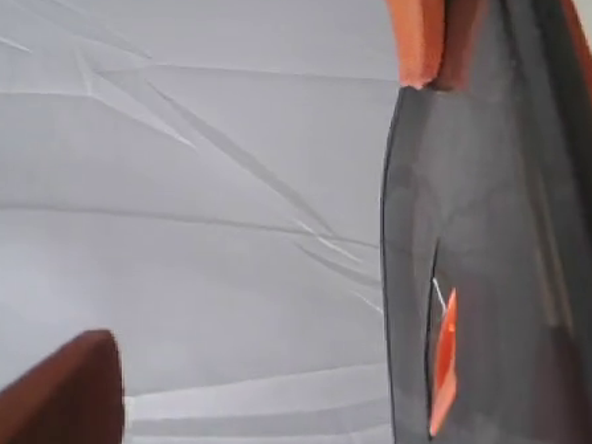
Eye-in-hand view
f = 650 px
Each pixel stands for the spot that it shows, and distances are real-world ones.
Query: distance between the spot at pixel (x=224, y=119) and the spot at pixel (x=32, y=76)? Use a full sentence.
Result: The 3D distance between the spot at pixel (x=224, y=119) and the spot at pixel (x=32, y=76) comes to 15.7 centimeters.
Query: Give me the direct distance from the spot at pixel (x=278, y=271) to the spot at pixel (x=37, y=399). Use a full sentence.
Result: The distance from the spot at pixel (x=278, y=271) to the spot at pixel (x=37, y=399) is 48.2 centimeters.
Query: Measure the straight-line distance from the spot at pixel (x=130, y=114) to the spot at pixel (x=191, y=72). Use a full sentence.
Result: The distance of the spot at pixel (x=130, y=114) from the spot at pixel (x=191, y=72) is about 6.4 centimeters.
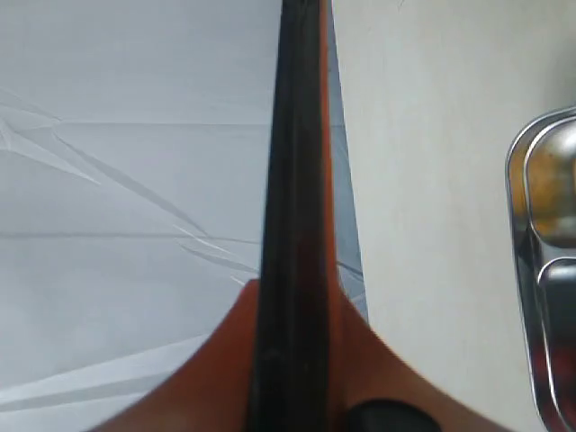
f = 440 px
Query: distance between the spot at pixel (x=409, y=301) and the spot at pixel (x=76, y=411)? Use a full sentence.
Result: The 3D distance between the spot at pixel (x=409, y=301) and the spot at pixel (x=76, y=411) comes to 38.1 centimeters.
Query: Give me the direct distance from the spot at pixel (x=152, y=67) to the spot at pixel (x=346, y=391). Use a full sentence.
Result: The distance from the spot at pixel (x=152, y=67) to the spot at pixel (x=346, y=391) is 55.6 centimeters.
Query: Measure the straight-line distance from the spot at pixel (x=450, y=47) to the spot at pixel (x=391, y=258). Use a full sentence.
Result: The distance of the spot at pixel (x=450, y=47) from the spot at pixel (x=391, y=258) is about 23.9 centimeters.
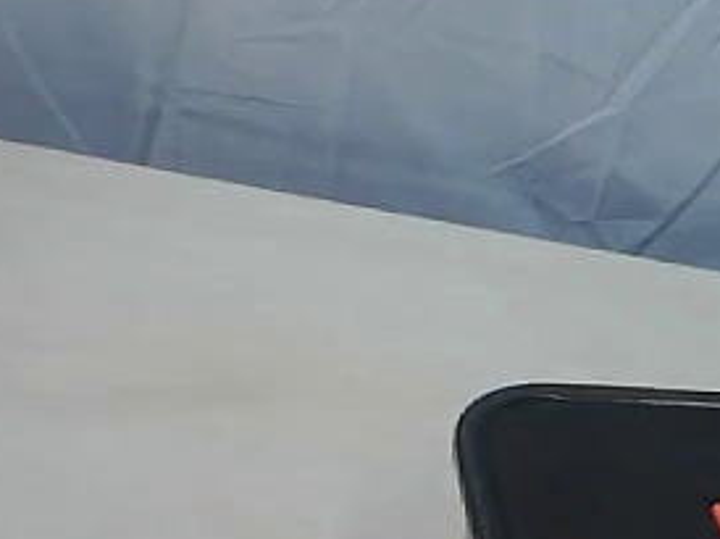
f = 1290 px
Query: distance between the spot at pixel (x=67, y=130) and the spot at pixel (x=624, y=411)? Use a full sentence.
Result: The 3D distance between the spot at pixel (x=67, y=130) and the spot at pixel (x=624, y=411) comes to 45.6 centimeters.
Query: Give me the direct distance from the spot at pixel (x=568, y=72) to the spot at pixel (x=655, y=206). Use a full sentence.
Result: The distance from the spot at pixel (x=568, y=72) to the spot at pixel (x=655, y=206) is 9.9 centimeters.
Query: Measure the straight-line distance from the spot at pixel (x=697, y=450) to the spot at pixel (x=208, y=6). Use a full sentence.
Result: The distance of the spot at pixel (x=697, y=450) from the spot at pixel (x=208, y=6) is about 42.7 centimeters.
